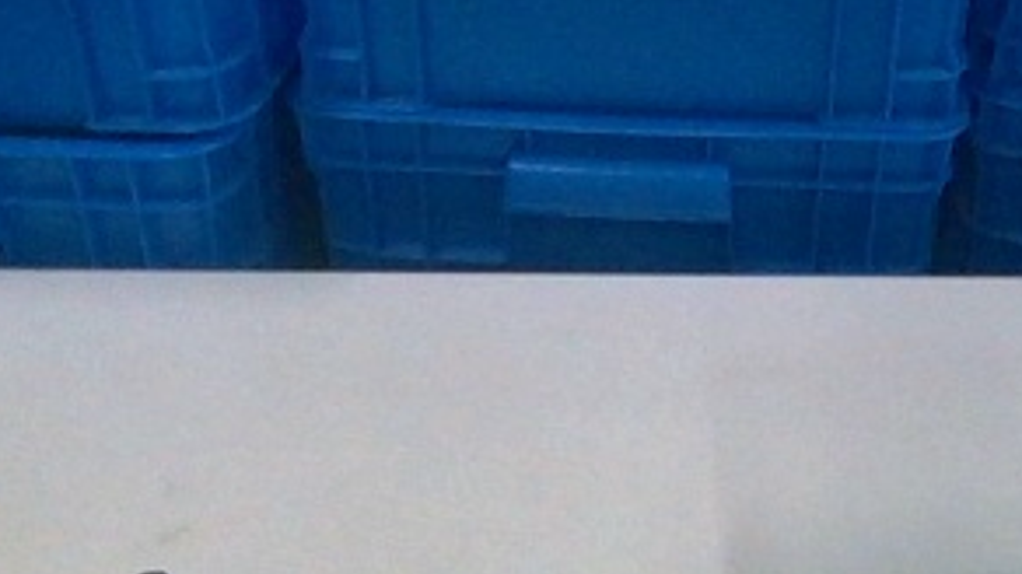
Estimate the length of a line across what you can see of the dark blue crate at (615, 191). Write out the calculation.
Physical span: about 29.3 cm
Endpoints: (321, 184), (940, 200)
Span in pixels = sqrt((940 - 321)^2 + (200 - 184)^2) = 619 px
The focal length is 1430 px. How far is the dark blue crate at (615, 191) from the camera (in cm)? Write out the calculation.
Distance = focal length * physical span / span in pixels = 1430 * 29.3 / 619 = 67.7 cm
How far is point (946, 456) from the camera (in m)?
0.519
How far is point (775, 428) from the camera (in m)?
0.535
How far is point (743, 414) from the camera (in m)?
0.542
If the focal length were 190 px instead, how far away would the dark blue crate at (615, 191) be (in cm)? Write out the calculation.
Distance = focal length * physical span / span in pixels = 190 * 29.3 / 619 = 9.0 cm
